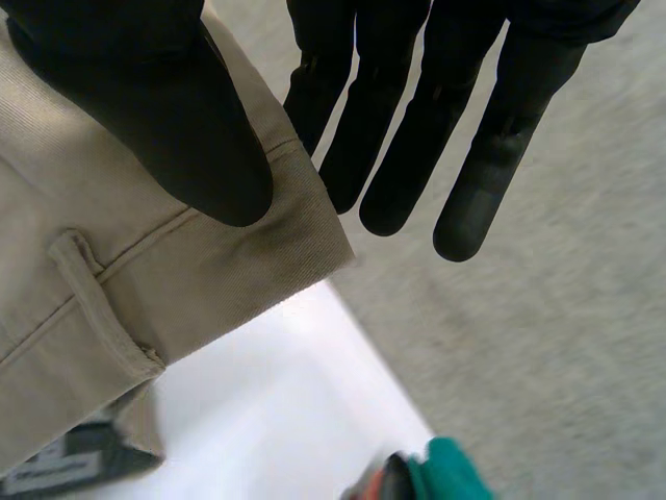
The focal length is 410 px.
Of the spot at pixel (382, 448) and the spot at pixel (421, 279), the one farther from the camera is the spot at pixel (421, 279).
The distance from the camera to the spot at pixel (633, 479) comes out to six hundred thirty-one millimetres.
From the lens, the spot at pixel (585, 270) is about six hundred seven millimetres away.
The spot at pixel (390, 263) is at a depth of seven hundred twenty-eight millimetres.
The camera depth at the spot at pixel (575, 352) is six hundred thirty-one millimetres.
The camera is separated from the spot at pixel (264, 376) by five hundred twelve millimetres.
